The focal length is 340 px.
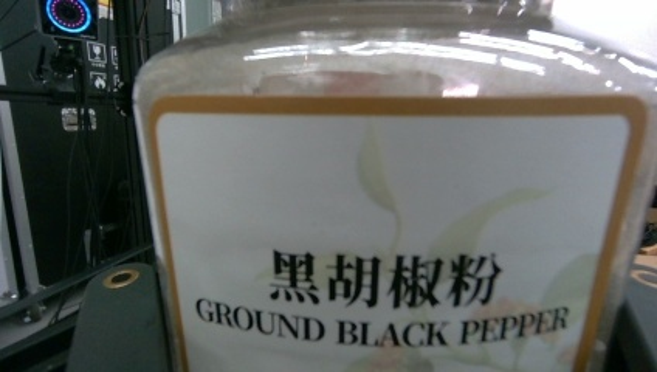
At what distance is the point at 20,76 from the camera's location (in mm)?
899

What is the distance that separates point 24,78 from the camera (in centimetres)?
90.4

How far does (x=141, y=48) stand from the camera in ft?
3.746

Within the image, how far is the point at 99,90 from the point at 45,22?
25.6 cm

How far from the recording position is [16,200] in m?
1.514

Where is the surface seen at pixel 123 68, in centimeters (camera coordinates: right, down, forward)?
(-69.3, -39.4, 113.2)

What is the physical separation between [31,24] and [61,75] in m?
0.132

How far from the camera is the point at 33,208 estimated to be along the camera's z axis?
5.191 ft

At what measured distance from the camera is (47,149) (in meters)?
1.594

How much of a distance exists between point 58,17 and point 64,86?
0.196 metres

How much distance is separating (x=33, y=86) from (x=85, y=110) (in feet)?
0.447

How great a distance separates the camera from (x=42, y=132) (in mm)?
1566

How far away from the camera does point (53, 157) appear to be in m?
1.624

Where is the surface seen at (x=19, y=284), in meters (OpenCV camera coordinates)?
(-1.457, 0.468, 1.581)

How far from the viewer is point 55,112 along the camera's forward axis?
1601 mm

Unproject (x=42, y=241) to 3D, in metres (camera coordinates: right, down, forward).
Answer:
(-1.394, 0.272, 1.632)
